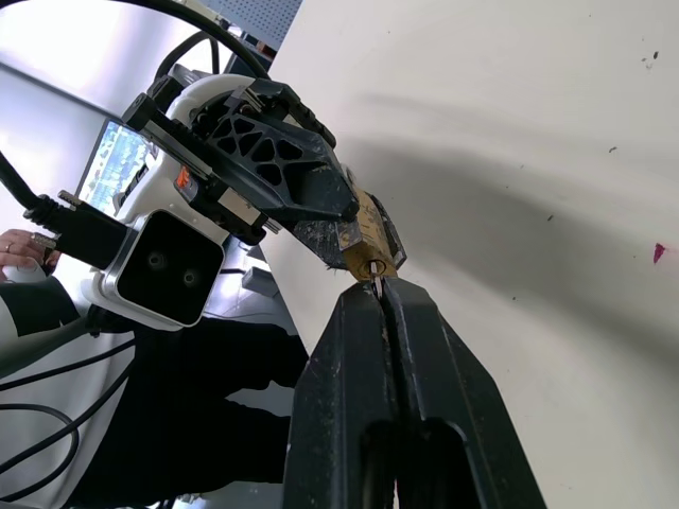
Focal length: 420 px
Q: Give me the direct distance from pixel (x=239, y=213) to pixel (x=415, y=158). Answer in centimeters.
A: 13.8
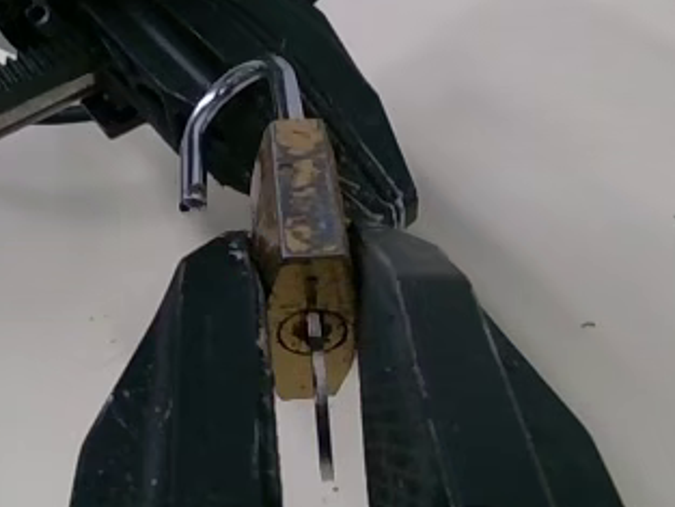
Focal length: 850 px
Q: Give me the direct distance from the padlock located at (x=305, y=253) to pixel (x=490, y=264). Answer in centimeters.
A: 14.6
